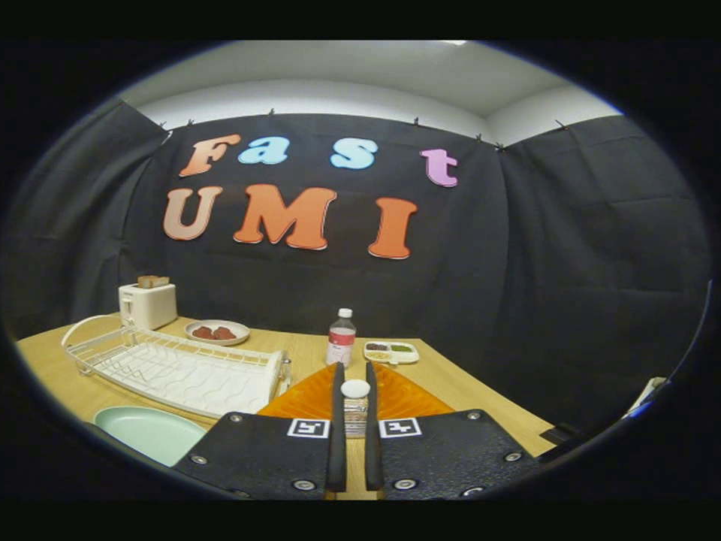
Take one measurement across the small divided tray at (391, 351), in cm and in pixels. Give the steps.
Real size ≈ 16.0 cm
Edge pixels: (362, 351), (419, 355)
Apparent size = √((419 - 362)² + (355 - 351)²) = 57 px
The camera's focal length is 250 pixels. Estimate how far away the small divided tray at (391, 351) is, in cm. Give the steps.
Depth = focal length · real size / apparent size = 250 · 16.0 / 57 = 70.2 cm
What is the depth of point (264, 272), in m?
0.790
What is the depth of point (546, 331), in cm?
63.4
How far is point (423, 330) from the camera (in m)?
0.855
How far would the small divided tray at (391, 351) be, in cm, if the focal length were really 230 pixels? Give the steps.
Depth = focal length · real size / apparent size = 230 · 16.0 / 57 = 64.6 cm
